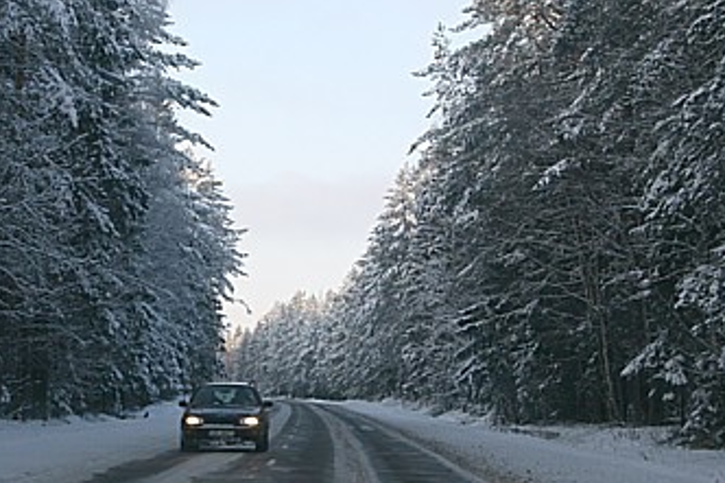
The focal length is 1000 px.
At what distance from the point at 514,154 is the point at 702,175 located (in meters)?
13.6

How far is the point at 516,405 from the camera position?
4407 centimetres

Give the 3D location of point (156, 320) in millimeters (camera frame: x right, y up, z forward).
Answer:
(-8490, -3229, 40644)

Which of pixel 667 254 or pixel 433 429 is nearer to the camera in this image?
pixel 667 254

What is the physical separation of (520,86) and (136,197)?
13.2 meters

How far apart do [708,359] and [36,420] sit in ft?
74.4

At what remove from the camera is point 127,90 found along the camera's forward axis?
36781mm

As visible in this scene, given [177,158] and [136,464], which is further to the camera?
[177,158]

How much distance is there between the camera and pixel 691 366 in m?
26.4

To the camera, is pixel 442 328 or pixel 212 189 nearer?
pixel 442 328

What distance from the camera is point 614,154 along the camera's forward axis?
1164 inches

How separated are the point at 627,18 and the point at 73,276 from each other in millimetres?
18975

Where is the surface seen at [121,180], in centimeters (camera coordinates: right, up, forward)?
(-801, 203, 3299)

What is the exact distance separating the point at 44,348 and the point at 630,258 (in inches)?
755

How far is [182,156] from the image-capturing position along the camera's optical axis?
47115mm

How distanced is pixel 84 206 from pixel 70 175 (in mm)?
1806

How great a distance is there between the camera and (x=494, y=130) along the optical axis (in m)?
32.1

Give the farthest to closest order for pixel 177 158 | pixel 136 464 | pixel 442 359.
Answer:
pixel 442 359
pixel 177 158
pixel 136 464

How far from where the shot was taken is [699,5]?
19265 millimetres

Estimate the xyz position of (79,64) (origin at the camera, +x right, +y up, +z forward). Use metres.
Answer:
(-8.02, 5.00, 28.31)

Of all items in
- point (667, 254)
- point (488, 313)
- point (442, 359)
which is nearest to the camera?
point (667, 254)

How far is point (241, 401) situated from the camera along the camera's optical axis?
24738 millimetres

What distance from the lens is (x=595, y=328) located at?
3418cm
